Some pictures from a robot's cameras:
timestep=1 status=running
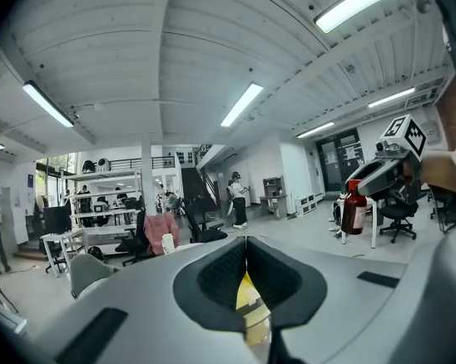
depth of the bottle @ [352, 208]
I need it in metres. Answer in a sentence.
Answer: The camera sees the bottle @ [352, 208] at a depth of 0.17 m.
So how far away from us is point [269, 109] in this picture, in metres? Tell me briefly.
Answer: The z-distance from the camera to point [269, 109] is 2.50 m.
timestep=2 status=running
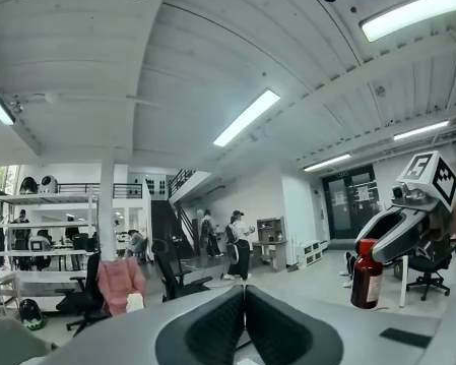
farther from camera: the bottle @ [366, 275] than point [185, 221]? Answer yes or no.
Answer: no
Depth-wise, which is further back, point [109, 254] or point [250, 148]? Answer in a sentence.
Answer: Between point [109, 254] and point [250, 148], the one lying at greater depth is point [250, 148].
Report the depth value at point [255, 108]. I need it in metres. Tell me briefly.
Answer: The camera is separated from point [255, 108] by 1.69 m.
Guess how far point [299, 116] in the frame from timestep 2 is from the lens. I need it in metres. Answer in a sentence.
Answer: Point [299, 116] in the frame from timestep 2 has a depth from the camera of 2.37 m.
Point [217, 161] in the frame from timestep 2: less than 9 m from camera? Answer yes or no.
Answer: yes
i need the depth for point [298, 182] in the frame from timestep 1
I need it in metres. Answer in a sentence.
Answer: The camera is separated from point [298, 182] in the frame from timestep 1 by 3.76 m.
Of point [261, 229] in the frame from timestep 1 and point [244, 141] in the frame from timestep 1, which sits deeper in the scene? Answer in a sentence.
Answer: Between point [244, 141] in the frame from timestep 1 and point [261, 229] in the frame from timestep 1, the one that lies farther from the camera is point [244, 141] in the frame from timestep 1.
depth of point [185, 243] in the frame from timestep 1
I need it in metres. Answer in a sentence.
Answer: The distance from the camera to point [185, 243] in the frame from timestep 1 is 2.90 m.
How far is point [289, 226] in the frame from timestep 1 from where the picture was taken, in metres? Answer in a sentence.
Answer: Looking through the camera, point [289, 226] in the frame from timestep 1 is about 2.88 m away.
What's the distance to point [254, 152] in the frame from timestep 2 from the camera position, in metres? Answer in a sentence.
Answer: The z-distance from the camera to point [254, 152] in the frame from timestep 2 is 3.64 m.
